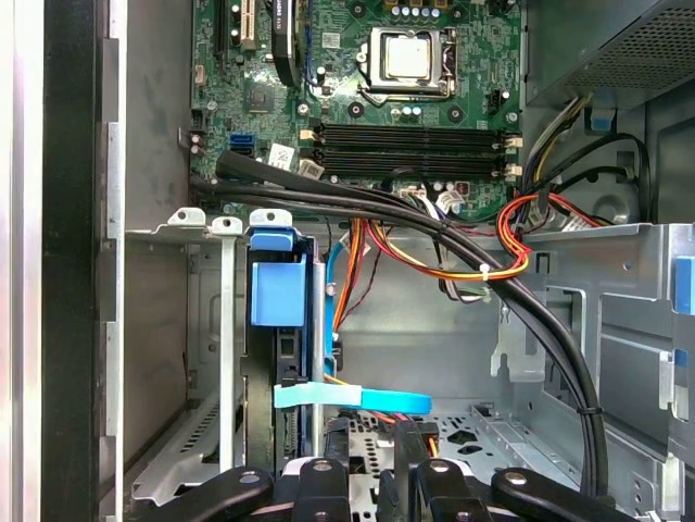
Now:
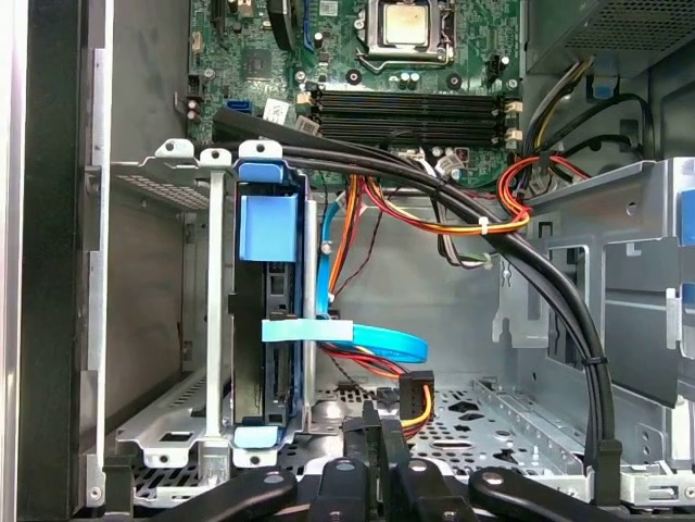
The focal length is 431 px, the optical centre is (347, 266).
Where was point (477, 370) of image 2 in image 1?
[474, 395]
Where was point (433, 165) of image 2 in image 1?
[434, 201]
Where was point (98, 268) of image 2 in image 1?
[114, 337]
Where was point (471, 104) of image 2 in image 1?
[472, 138]
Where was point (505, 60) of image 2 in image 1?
[506, 94]
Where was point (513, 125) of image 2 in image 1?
[512, 161]
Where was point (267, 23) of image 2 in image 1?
[270, 56]
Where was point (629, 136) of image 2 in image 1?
[625, 168]
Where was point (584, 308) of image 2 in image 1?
[581, 358]
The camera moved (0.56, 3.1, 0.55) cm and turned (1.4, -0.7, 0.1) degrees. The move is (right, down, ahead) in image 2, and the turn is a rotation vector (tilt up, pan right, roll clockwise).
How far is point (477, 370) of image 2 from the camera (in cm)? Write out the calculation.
In image 1: (474, 395)
Lens distortion: small
Corrected for the turn = (474, 395) rotated by (-1.4, 0.7, -0.1) degrees = (481, 407)
Parallax in y = 407 - 370 = 37 px
Pixels from centre = 407 - 266 = 141 px
Depth = (focal length * move down - pixels from centre * move ahead) / parallax = (431 * 3.1 - 141 * 0.55) / 37 = (1336.1 - 77.55) / 37 = 1258.55 / 37 = 34.0 cm
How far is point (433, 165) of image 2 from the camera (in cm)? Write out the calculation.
In image 1: (434, 201)
Lens distortion: small
Corrected for the turn = (434, 201) rotated by (-1.4, 0.7, -0.1) degrees = (439, 211)
Parallax in y = 211 - 165 = 46 px
Pixels from centre = 211 - 266 = -55 px
Depth = (focal length * move down - pixels from centre * move ahead) / parallax = (431 * 3.1 - (-55) * 0.55) / 46 = (1336.1 - (-30.25)) / 46 = 1366.35 / 46 = 29.7 cm
